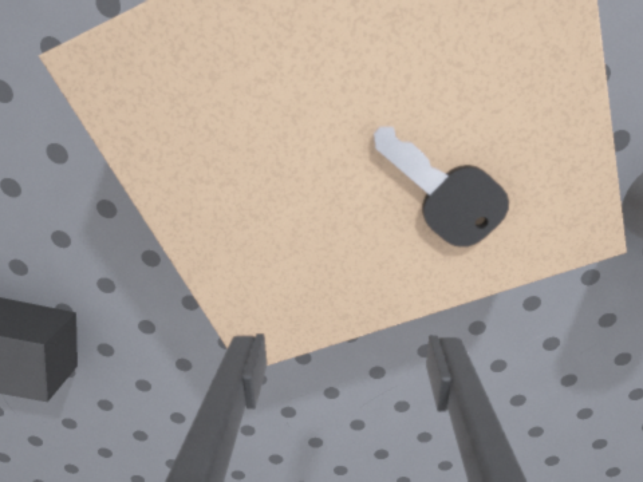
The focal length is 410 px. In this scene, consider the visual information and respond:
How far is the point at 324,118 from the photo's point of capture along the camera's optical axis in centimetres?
11.5

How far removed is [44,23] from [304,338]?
0.529 ft

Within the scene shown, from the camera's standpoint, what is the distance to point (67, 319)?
221mm

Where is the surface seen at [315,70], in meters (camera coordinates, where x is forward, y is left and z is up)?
(0.109, 0.001, 0.045)

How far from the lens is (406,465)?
0.885 feet

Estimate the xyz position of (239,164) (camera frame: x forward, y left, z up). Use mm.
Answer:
(121, 24, 23)

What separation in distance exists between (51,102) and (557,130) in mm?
196

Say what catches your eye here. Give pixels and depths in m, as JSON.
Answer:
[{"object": "box", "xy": [304, 166], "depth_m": 0.121}, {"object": "key", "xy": [449, 192], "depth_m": 0.118}]

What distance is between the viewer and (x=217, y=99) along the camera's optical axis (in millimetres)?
114

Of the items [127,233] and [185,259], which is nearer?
[185,259]

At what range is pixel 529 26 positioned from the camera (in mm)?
102

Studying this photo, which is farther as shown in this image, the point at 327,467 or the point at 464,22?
the point at 327,467

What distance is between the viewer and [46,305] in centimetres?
22.7

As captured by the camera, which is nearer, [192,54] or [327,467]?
[192,54]

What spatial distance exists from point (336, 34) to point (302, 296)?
8.1 cm

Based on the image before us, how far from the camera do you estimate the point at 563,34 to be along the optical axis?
4.05 inches

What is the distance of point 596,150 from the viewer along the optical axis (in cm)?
11.5

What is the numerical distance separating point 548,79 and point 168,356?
0.226 metres
